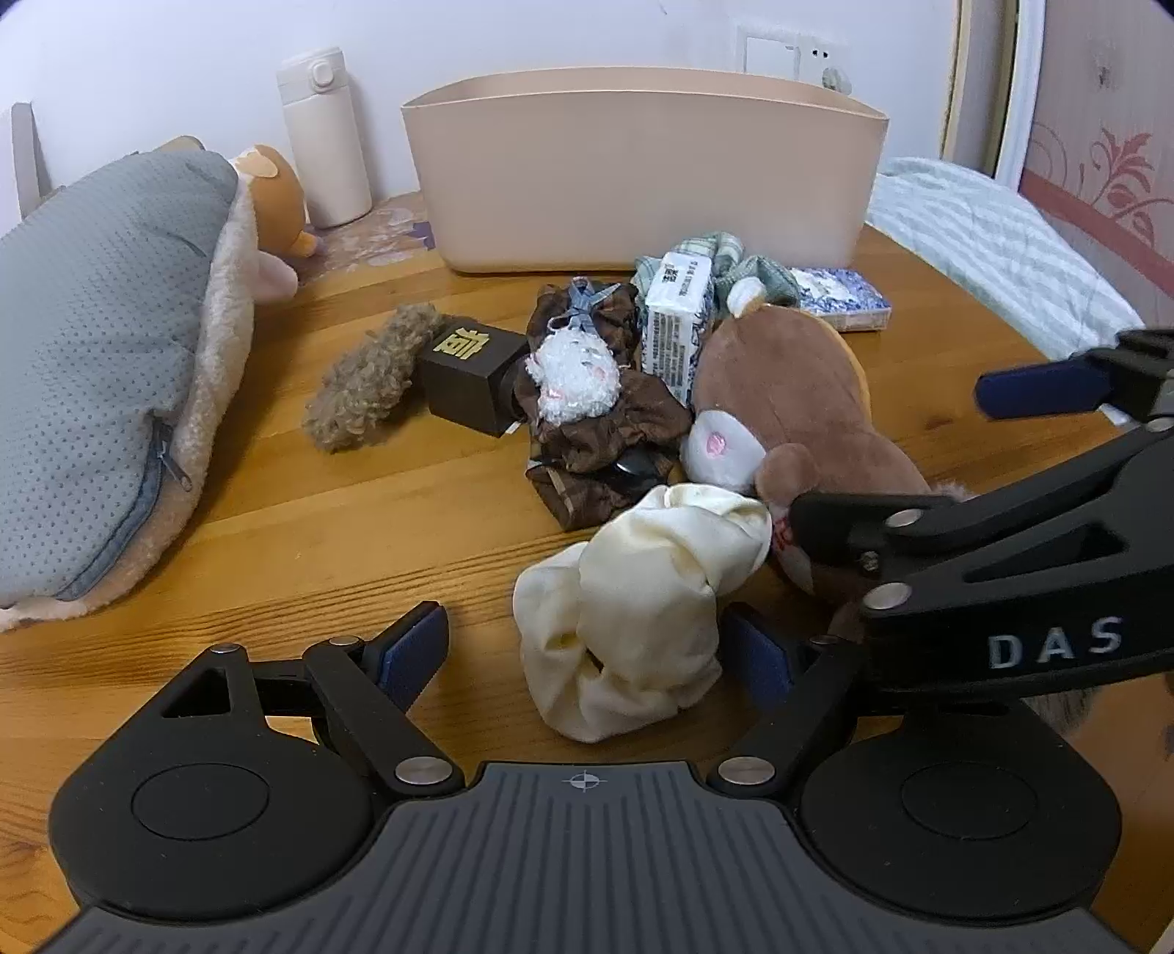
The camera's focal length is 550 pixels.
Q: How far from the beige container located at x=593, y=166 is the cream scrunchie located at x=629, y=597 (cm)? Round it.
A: Estimated: 24 centimetres.
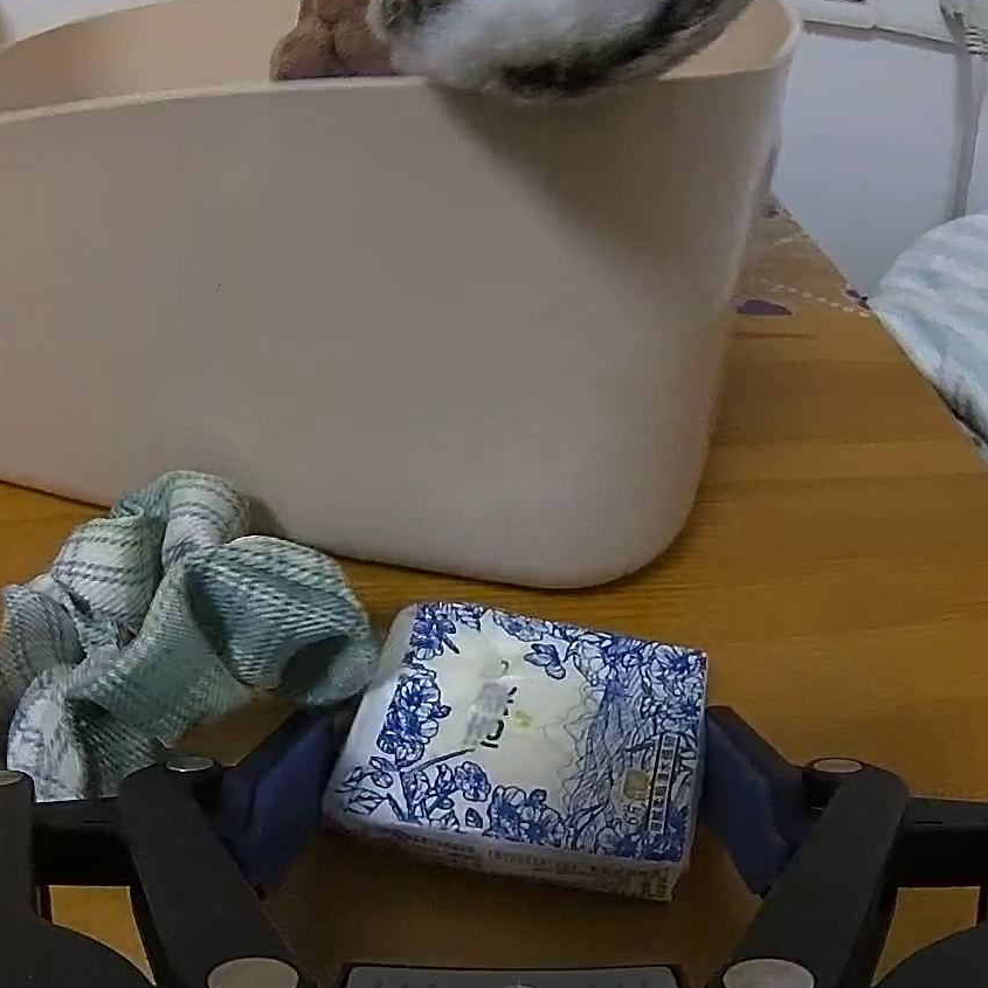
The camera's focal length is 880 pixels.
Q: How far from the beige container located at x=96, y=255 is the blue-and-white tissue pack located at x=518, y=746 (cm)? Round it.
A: Estimated: 12 centimetres.
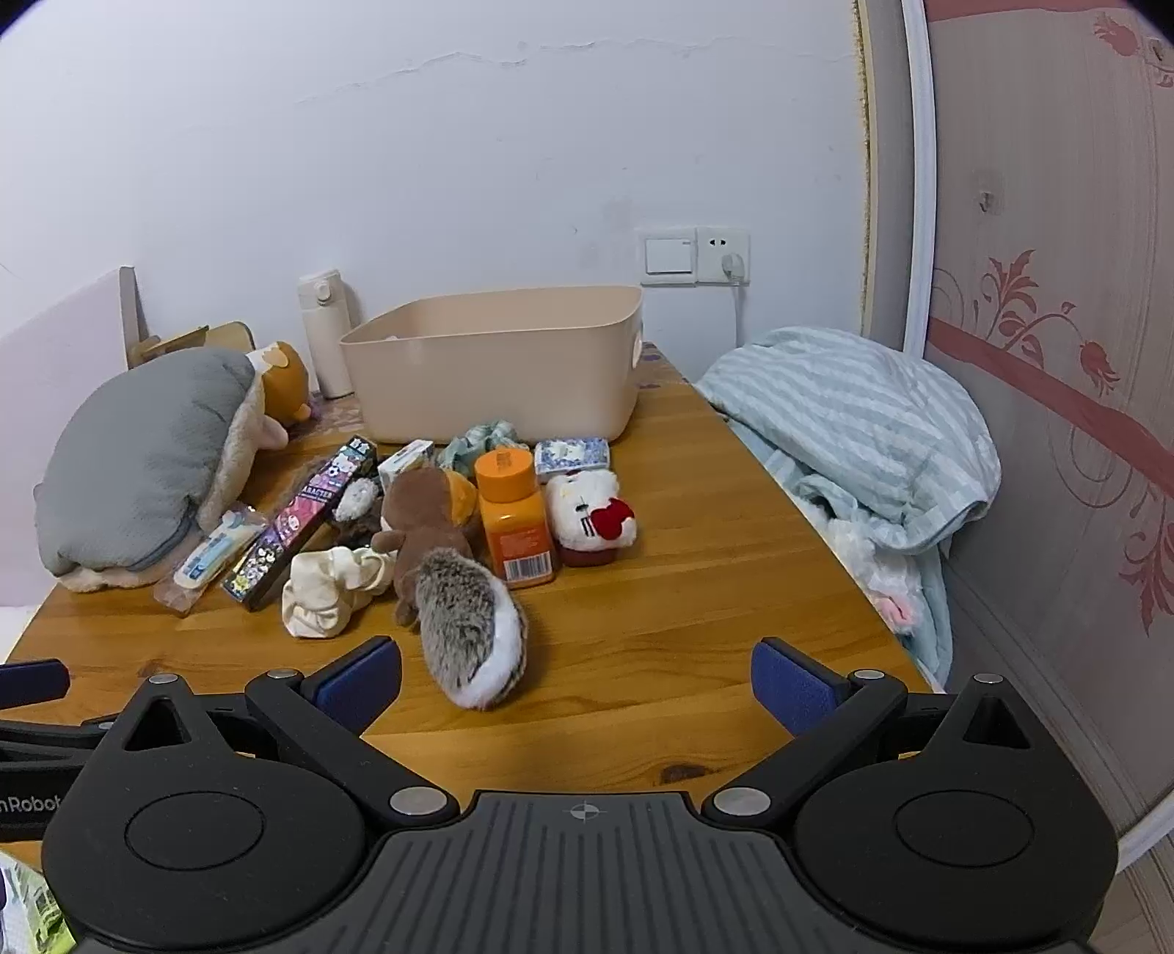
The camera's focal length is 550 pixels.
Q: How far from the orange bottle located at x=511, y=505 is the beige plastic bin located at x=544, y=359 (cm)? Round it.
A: Estimated: 18 centimetres.
